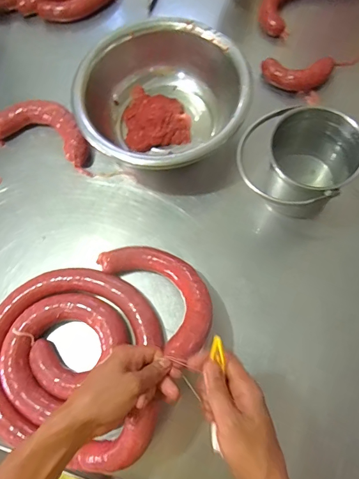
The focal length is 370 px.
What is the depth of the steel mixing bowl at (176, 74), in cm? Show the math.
Endpoints: (70, 92), (251, 92)
Real size ≈ 32.1 cm
Size in pixels = 251 - 70 = 181 px
Depth = focal length × real size / size in pixels = 370 × 32.1 / 181 = 65.6 cm
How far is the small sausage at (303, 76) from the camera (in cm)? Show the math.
Endpoints: (261, 66), (336, 65)
Real size ≈ 14.3 cm
Size in pixels = √((336 - 261)² + (66 - 65)²) = 75 px
Depth = focal length × real size / size in pixels = 370 × 14.3 / 75 = 70.5 cm
